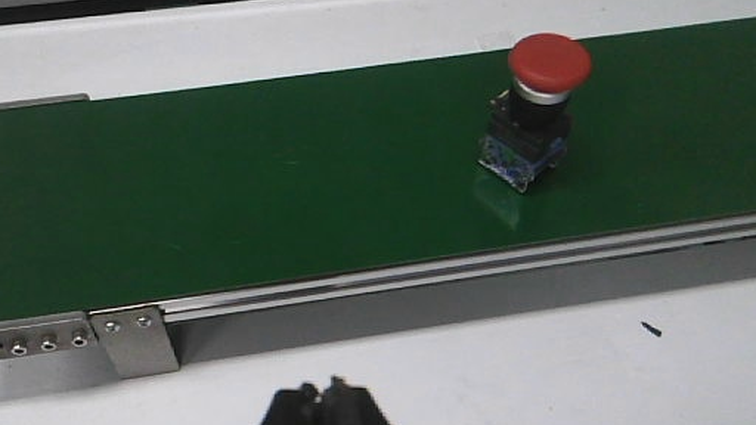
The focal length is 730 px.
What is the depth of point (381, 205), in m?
0.395
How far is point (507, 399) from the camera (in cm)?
41.1
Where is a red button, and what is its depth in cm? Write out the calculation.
Pixel: (550, 62)
Opposite edges: (510, 62), (591, 62)
Apparent span = 591 - 510 = 81 px
Physical span ≈ 3.8 cm
Depth = focal length * physical span / apparent span = 730 * 3.8 / 81 = 34.2 cm
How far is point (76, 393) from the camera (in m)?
0.412
